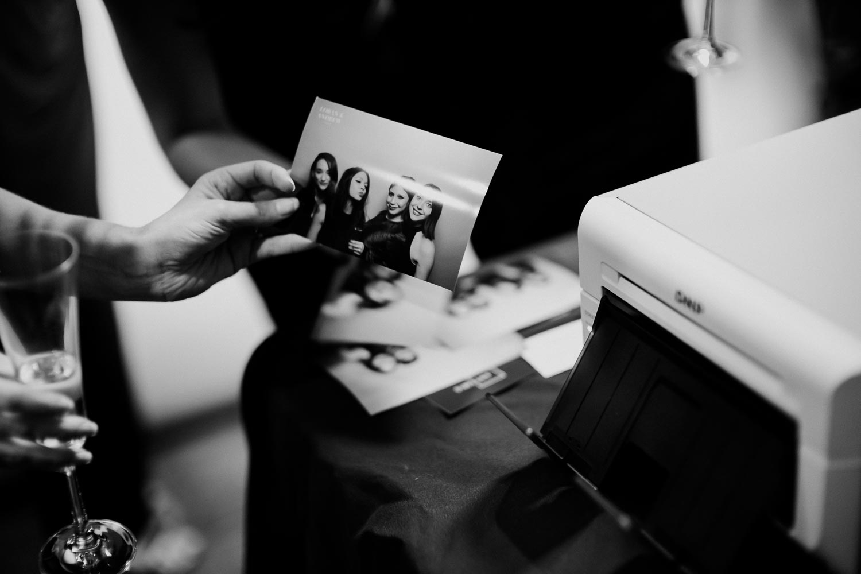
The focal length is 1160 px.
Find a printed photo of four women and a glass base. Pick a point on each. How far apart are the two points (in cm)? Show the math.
Printed photo of four women: at (389, 193), depth ≈ 84.7 cm
Glass base: at (701, 55), depth ≈ 106.8 cm
Offset across the image ≈ 31.5 cm
Depth offset = 106.8 − 84.7 = 22.1 cm
Total distance = √(offset across the image² + depth offset²) = √(31.5² + 22.1²) = 38.5 cm
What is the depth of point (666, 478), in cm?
72.1
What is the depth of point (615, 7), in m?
1.408
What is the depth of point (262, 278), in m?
1.348
